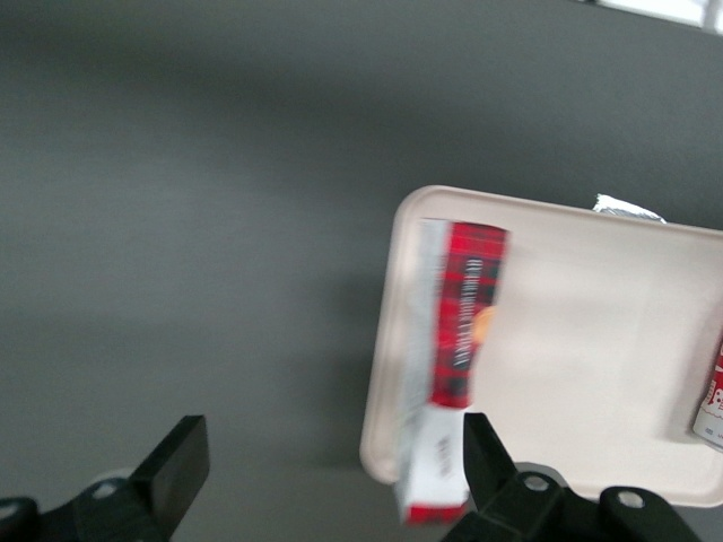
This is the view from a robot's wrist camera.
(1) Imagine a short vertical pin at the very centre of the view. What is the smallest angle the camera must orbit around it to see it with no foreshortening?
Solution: approximately 81°
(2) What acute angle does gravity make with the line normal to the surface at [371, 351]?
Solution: approximately 0°
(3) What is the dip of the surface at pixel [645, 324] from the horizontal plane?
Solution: approximately 0°
